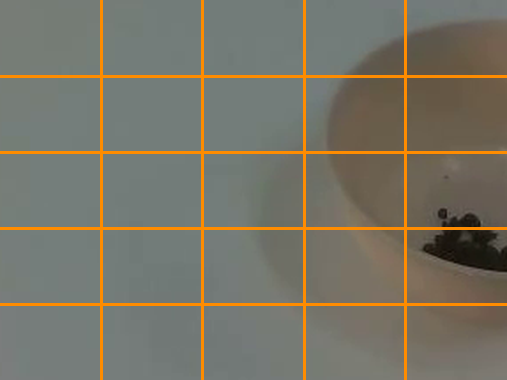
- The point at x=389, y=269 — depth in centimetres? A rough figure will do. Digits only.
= 45
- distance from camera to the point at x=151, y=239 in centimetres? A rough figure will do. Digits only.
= 50
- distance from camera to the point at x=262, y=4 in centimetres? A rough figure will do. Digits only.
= 62
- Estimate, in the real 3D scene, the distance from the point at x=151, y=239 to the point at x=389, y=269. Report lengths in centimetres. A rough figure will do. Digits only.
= 12
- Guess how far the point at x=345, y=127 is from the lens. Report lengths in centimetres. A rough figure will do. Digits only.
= 47
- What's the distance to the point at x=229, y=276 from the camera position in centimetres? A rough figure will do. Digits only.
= 49
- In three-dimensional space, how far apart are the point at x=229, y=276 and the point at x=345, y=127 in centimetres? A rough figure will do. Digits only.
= 9
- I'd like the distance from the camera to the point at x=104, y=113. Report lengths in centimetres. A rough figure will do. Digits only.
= 56
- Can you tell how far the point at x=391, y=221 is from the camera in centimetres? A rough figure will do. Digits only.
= 50
